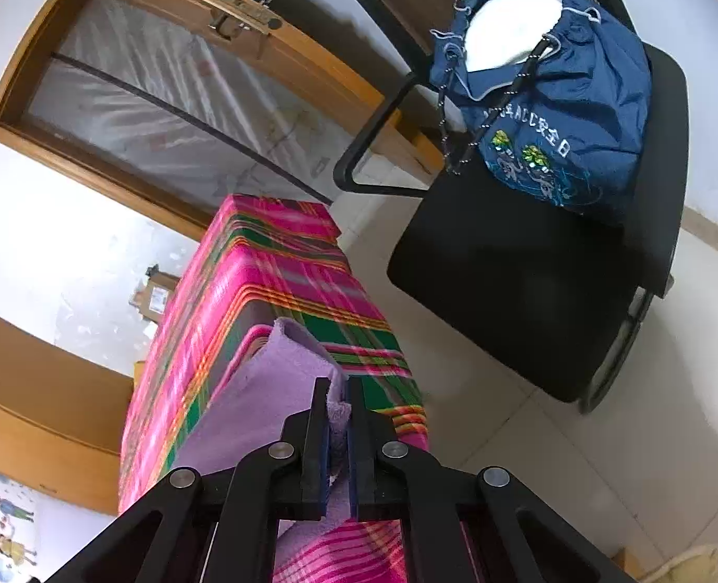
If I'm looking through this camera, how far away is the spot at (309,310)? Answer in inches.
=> 11.6
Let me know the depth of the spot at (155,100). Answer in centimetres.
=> 114.0
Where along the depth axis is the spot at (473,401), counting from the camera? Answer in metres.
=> 0.797
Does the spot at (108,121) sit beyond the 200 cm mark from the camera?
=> No
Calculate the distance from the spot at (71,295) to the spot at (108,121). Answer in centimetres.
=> 90.1
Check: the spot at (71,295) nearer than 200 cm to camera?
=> Yes
